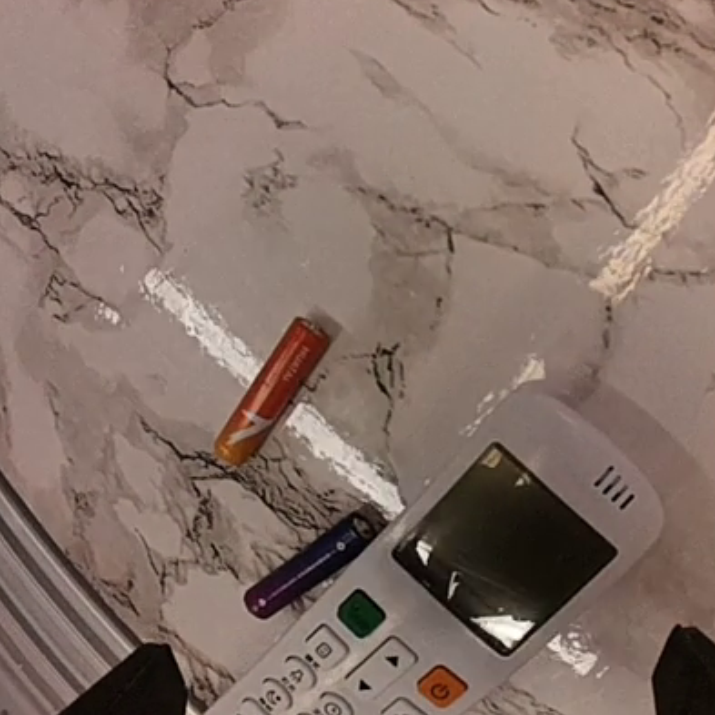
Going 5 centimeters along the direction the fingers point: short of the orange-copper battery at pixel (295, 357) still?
Yes.
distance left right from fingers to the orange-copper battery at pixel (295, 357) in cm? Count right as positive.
-3.0
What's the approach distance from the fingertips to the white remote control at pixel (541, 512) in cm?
3.9
